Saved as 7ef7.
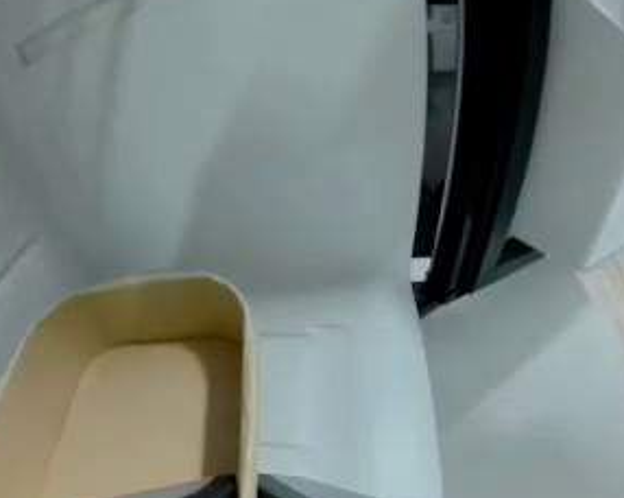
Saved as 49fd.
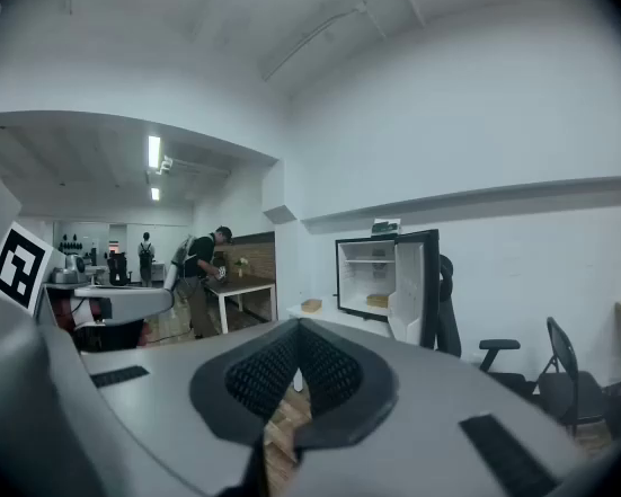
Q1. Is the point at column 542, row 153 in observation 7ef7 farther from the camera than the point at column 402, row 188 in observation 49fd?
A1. No.

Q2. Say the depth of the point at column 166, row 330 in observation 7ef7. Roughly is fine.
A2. Around 0.15m.

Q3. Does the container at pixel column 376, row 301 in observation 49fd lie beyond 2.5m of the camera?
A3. No.

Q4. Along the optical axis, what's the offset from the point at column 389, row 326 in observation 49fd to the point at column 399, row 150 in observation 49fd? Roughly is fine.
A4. Around 0.16m.

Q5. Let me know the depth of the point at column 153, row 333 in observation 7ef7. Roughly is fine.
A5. Around 0.15m.

